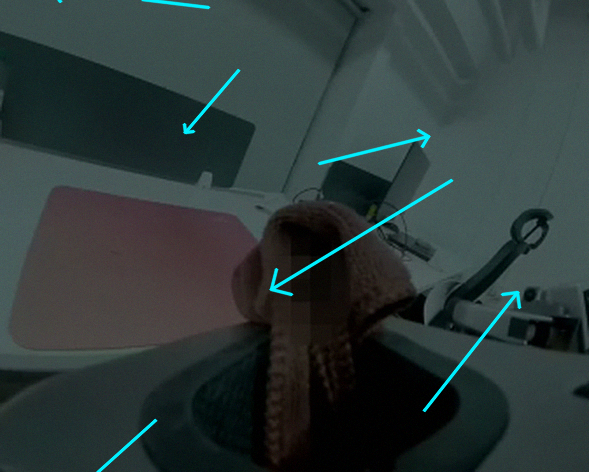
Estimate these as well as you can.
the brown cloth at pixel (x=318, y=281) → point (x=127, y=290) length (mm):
333
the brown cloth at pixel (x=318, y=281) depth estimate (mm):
92
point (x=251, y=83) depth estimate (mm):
987
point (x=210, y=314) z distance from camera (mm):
360
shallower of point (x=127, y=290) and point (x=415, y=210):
point (x=127, y=290)
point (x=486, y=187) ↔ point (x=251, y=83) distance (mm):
1639
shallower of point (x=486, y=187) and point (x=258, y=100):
point (x=258, y=100)
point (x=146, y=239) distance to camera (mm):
451
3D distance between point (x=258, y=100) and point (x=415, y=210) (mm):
1418
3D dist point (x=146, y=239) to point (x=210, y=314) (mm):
201
